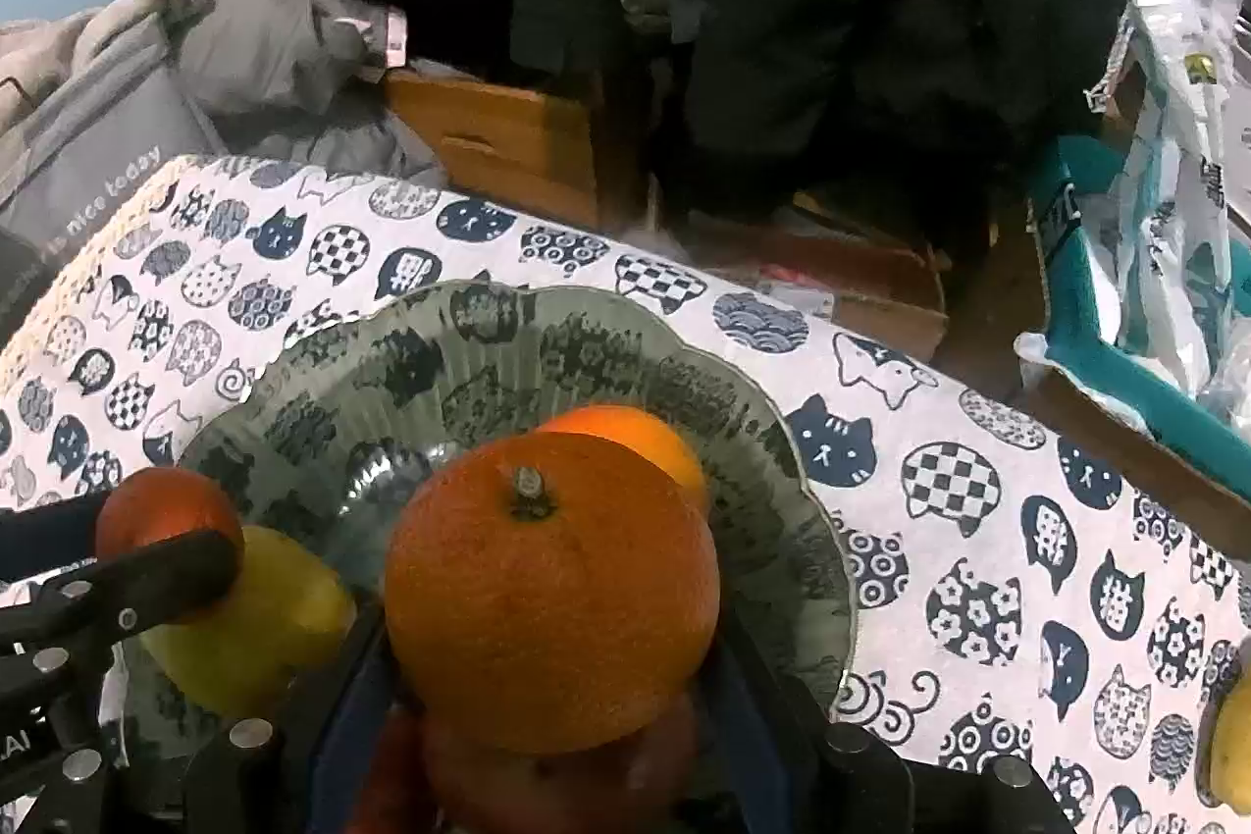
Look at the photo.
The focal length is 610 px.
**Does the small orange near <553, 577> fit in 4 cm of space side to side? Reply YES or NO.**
NO

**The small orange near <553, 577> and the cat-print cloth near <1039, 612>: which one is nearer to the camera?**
the small orange

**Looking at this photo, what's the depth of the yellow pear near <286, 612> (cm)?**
17.4 cm

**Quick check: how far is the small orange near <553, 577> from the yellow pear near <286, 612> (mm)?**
122 mm

